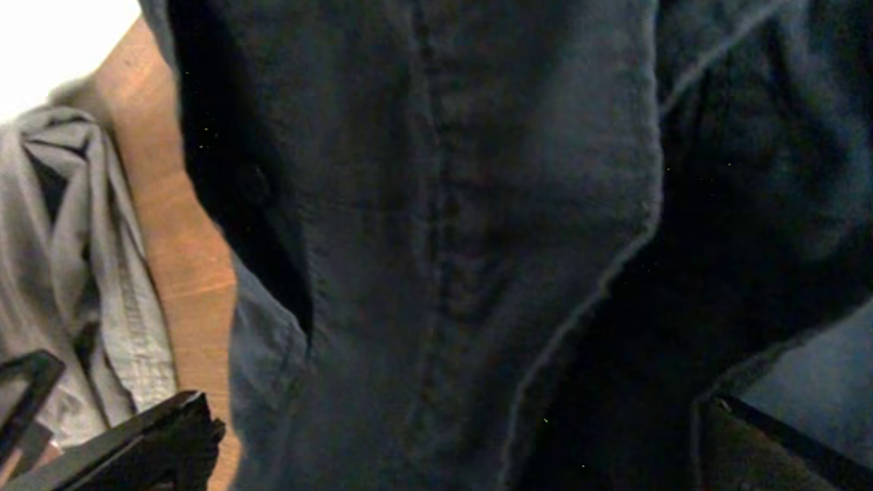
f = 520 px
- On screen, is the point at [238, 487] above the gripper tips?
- No
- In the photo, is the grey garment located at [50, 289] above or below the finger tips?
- Above
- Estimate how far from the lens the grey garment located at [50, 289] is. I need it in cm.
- Approx. 30.8 centimetres
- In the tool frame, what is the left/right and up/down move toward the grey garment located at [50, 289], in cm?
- Left: 24.2 centimetres, then down: 8.9 centimetres
